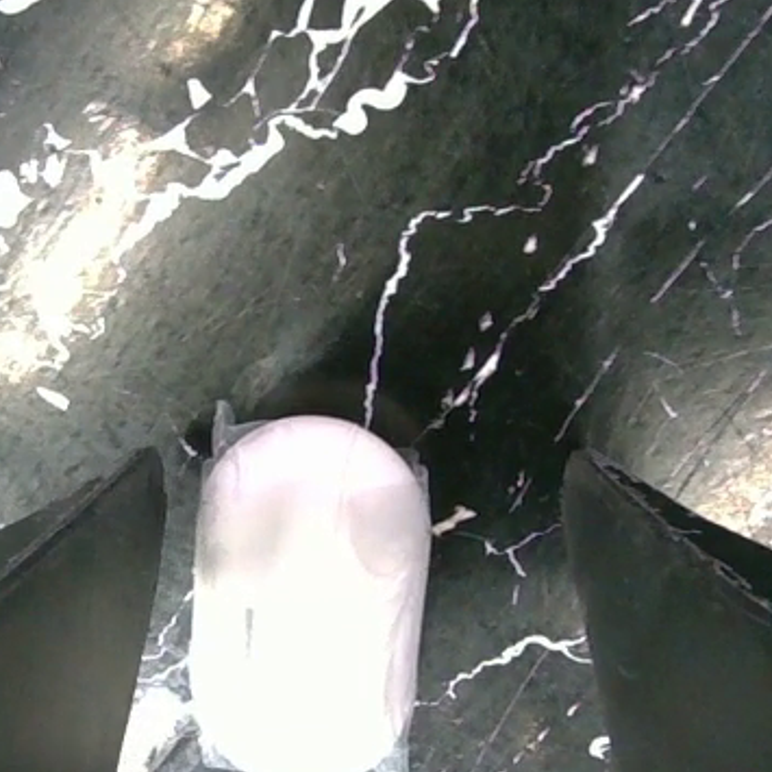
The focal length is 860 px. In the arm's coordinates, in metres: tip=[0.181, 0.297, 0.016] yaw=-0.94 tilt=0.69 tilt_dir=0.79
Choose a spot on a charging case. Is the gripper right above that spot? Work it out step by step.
Charging case: pixel (309, 603)
Going straight down, the gripper lands at: (357, 470)
Offset right in the image ≈ -0.004 m
Offset up in the image ≈ -0.014 m
Image right, in the arm's axes = (cos(yaw), sin(yaw)) = (cos(-0.94), sin(-0.94)) = (0.590, -0.808)
Image up, in the arm's axes = (-sin(yaw), cos(yaw)) = (0.808, 0.590)
Move = offset right × image right + offset up × image up = -0.004 × (0.590, -0.808) + (-0.014) × (0.808, 0.590) = (-0.014, -0.005) m
Goal = tip + move = (0.181, 0.297) + (-0.014, -0.005) = (0.167, 0.292) m
Distance to move = √((-0.014)² + (-0.005)²) = 0.015 m
Lined up (within 0.02 m)? 0.015 < 0.02, so yes
